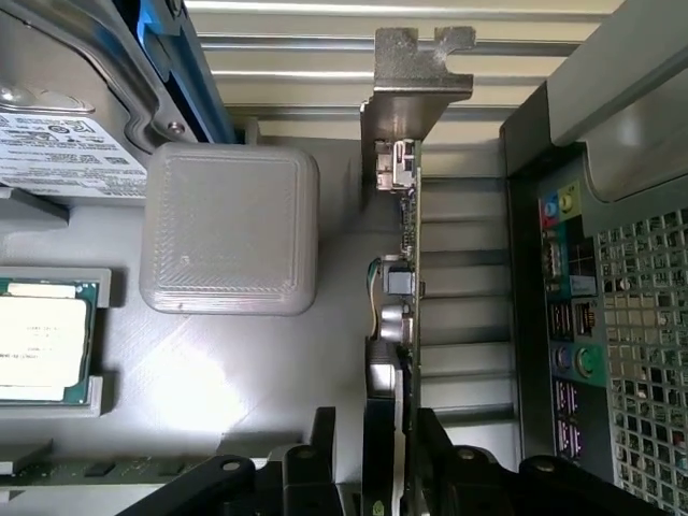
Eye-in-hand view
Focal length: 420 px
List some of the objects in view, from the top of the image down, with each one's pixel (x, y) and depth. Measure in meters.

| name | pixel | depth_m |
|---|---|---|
| metal hard drive | [90, 89] | 0.096 |
| gray plastic box | [228, 229] | 0.066 |
| green CPU processor | [46, 326] | 0.179 |

